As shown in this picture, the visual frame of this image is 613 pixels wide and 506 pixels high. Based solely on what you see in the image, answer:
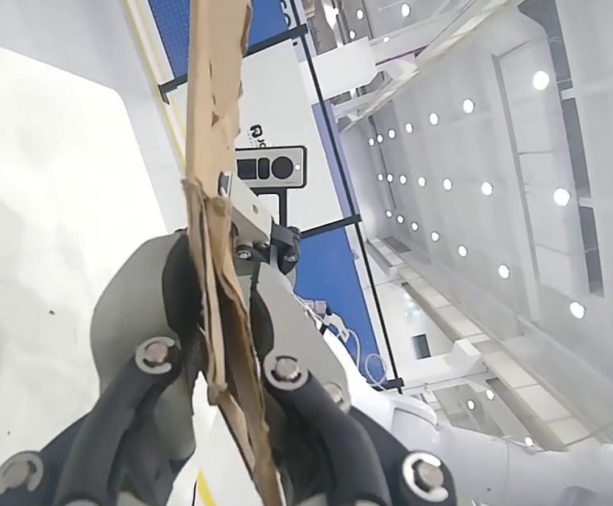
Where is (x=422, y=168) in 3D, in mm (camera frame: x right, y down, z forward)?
(1965, -1448, 7210)

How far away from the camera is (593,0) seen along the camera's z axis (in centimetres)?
393.9

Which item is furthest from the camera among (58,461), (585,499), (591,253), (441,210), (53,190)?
(441,210)

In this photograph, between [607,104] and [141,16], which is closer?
[141,16]

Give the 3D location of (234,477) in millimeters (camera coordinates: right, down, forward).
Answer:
(-402, 1311, 2146)

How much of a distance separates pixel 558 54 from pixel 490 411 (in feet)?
14.695

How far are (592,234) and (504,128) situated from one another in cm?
166.8

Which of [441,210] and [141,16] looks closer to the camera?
[141,16]

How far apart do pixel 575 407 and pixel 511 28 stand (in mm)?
4597

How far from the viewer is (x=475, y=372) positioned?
6.049m

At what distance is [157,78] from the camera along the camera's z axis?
2.850 metres

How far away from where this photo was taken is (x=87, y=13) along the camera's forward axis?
6.407 ft

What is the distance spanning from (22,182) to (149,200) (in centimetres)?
29.7

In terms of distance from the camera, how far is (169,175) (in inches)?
102.34

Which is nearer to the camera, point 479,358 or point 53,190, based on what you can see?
point 53,190

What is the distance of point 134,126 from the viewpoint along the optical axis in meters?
2.214

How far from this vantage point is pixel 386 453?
0.078 metres

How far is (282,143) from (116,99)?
2.419 metres

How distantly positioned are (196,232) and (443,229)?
7372mm

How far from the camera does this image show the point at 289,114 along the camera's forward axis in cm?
290.0

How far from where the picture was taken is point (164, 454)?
0.253ft

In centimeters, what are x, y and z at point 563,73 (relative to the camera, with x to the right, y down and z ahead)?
(263.7, -184.8, 448.6)

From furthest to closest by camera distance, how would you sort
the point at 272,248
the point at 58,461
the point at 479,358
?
the point at 479,358 > the point at 272,248 > the point at 58,461
